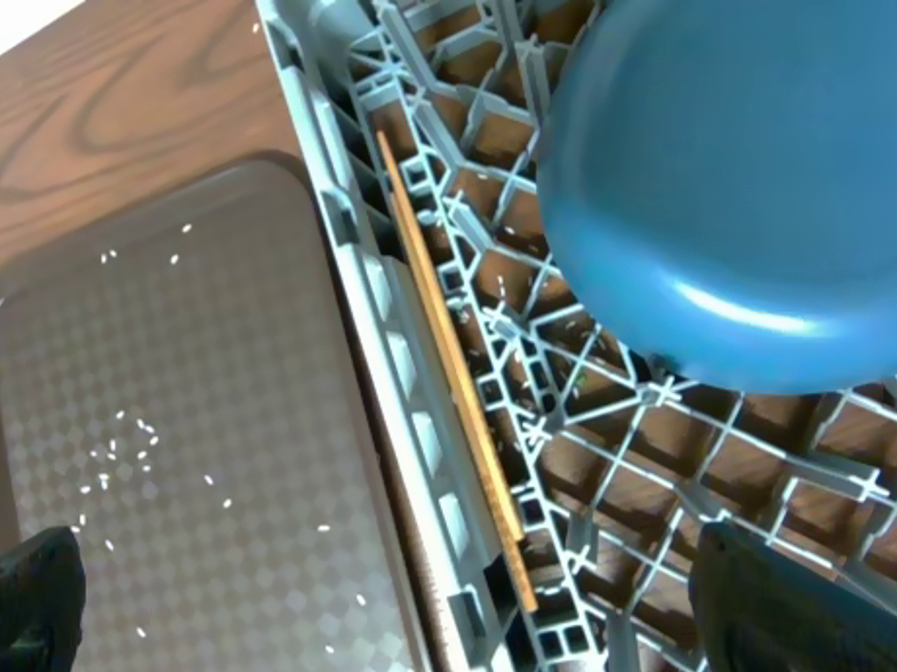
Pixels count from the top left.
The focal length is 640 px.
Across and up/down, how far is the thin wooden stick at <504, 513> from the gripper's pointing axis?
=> Right: 57mm, then down: 142mm
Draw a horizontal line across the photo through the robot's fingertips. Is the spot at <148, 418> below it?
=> No
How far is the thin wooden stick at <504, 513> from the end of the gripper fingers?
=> About 244mm
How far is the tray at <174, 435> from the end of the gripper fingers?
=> About 357mm
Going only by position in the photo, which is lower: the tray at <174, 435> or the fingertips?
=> The fingertips
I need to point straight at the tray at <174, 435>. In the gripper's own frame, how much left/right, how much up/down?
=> Left: 146mm, then down: 156mm
